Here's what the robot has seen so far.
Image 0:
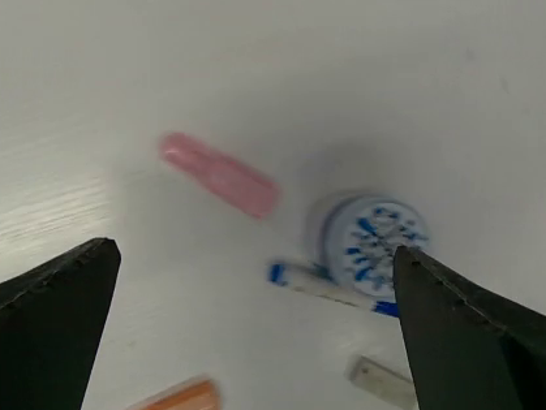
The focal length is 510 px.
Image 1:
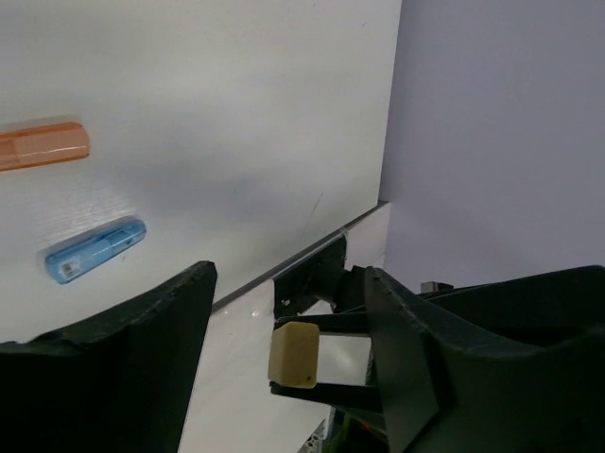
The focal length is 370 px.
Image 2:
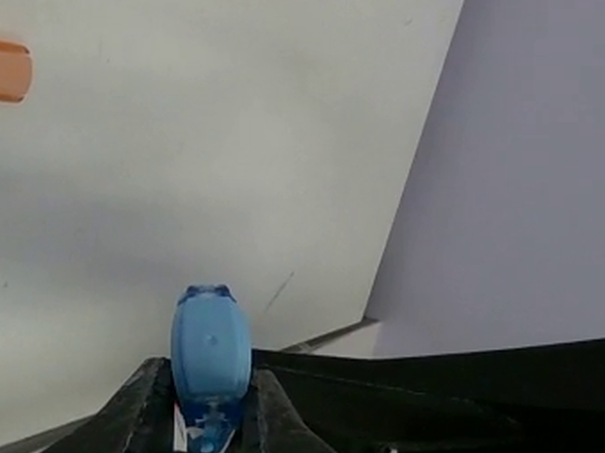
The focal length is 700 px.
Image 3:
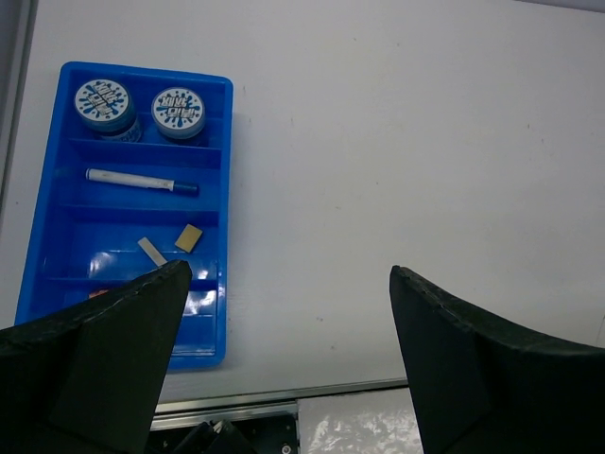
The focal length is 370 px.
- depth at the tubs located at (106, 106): 43.5 centimeters
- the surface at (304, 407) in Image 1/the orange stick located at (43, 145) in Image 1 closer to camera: The orange stick located at (43, 145) in Image 1
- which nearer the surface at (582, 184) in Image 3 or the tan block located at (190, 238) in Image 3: The tan block located at (190, 238) in Image 3
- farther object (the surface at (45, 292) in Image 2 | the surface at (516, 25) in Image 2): The surface at (516, 25) in Image 2
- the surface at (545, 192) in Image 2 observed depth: 80.3 centimeters
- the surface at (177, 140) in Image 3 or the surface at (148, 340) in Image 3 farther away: The surface at (177, 140) in Image 3
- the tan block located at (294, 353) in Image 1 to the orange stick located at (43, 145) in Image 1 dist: 24.2 centimeters
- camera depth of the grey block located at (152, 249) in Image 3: 44.9 centimeters
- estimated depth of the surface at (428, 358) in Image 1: 7.2 centimeters
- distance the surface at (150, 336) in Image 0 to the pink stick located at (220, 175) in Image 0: 12.1 centimeters
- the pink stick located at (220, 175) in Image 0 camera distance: 34.6 centimeters
